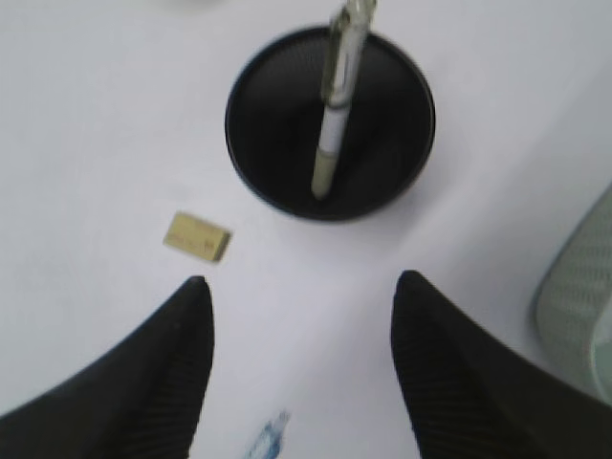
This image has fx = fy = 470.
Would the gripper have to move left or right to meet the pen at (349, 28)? Right.
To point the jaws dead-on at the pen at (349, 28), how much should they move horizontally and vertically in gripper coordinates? Right by 0.019 m; up by 0.063 m.
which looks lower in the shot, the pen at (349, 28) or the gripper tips The gripper tips.
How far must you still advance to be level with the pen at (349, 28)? Approximately 0.084 m.
